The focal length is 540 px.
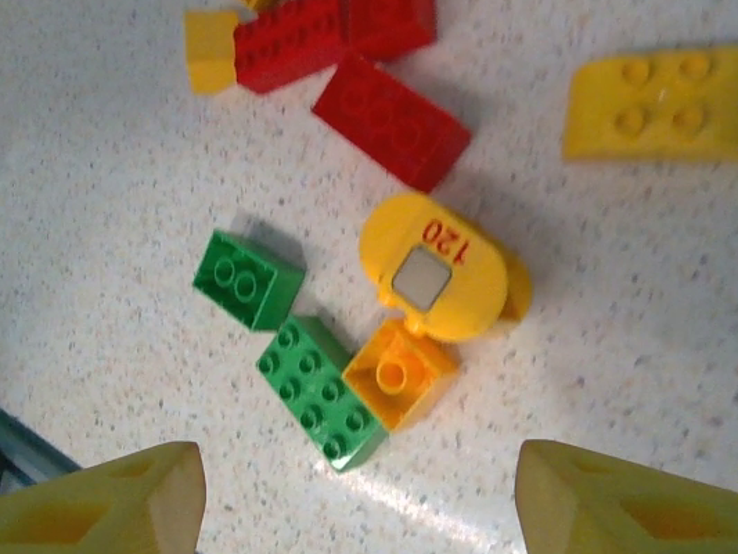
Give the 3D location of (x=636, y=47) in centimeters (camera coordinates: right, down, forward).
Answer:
(9.6, -8.2, 19.4)

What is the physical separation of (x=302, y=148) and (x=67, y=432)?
249 millimetres

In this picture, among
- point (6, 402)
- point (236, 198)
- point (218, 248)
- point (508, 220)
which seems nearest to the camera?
point (508, 220)

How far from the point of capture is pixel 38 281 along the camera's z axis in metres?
0.39

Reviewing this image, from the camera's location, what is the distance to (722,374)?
17.4cm

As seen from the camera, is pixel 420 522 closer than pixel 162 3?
Yes

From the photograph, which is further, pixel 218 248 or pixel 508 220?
pixel 218 248

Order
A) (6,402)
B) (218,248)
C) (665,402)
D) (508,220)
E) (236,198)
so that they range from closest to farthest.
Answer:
(665,402), (508,220), (218,248), (236,198), (6,402)

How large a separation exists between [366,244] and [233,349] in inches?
4.44

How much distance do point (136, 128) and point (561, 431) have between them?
30.3 cm

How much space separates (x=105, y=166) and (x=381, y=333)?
24.9 cm

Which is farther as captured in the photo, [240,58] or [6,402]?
[6,402]

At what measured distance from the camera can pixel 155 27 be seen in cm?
34.0

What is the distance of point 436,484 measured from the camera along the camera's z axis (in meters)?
0.22

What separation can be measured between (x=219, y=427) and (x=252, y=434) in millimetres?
23

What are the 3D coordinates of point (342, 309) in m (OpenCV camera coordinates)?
(-0.012, 0.015, 0.248)

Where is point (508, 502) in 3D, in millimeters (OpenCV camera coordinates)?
(52, 84, 204)

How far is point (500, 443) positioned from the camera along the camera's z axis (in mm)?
207

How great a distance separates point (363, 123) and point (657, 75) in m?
0.11

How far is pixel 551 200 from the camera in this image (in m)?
0.20

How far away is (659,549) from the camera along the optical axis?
6.0 cm

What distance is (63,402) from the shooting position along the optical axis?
355mm

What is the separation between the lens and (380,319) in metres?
0.24
